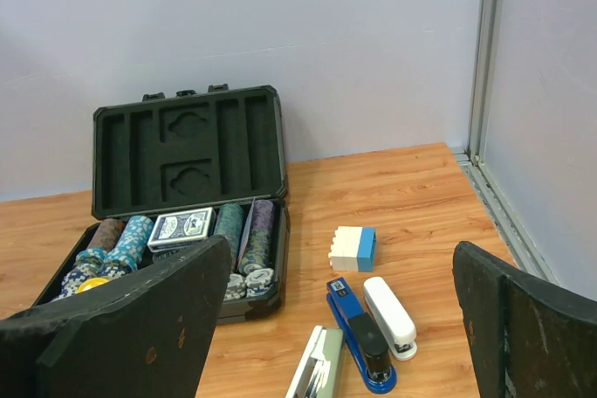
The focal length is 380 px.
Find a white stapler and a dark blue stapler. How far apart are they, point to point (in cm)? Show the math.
White stapler: at (390, 315), depth ≈ 42.9 cm
Dark blue stapler: at (362, 338), depth ≈ 39.9 cm
Difference across the image ≈ 3.6 cm
Depth difference = 42.9 - 39.9 = 3.0 cm
Distance = sqrt(difference across the image^2 + depth difference^2) = sqrt(3.6^2 + 3.0^2) = 4.7 cm
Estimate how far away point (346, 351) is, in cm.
45.1
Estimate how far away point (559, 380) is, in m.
0.071
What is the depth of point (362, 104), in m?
0.754
